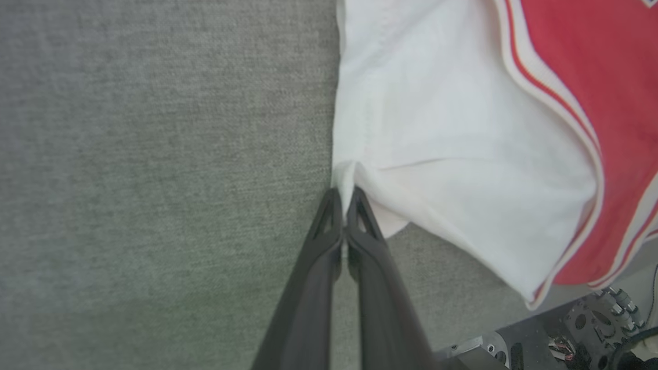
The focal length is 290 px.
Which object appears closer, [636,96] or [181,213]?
[181,213]

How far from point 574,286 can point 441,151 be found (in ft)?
0.421

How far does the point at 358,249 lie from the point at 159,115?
71 millimetres

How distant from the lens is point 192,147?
0.090 metres

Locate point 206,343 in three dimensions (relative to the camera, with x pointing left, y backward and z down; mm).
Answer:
(45, -105, 59)

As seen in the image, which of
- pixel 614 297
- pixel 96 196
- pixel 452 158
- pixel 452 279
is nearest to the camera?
pixel 96 196

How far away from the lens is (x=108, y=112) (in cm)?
8.2

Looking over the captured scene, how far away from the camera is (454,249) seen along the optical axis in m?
0.125

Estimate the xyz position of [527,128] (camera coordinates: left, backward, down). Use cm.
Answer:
(-8.3, -11.5, -2.4)

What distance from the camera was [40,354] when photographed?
0.299 feet

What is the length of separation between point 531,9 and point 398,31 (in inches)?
2.41

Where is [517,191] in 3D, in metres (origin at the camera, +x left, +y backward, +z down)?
(-0.078, -0.116, 0.003)

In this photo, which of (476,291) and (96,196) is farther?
(476,291)

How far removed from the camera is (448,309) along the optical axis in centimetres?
13.4

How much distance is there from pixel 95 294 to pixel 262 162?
0.228 ft

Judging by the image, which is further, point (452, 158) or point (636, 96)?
point (636, 96)

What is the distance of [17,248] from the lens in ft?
0.272

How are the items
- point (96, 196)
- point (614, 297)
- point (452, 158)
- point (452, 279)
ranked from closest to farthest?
point (96, 196) < point (452, 158) < point (452, 279) < point (614, 297)

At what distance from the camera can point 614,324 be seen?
0.407 m

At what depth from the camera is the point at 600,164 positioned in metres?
0.125

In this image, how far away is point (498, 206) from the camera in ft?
0.380

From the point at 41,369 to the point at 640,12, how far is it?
29.5cm

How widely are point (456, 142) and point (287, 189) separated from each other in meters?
0.067
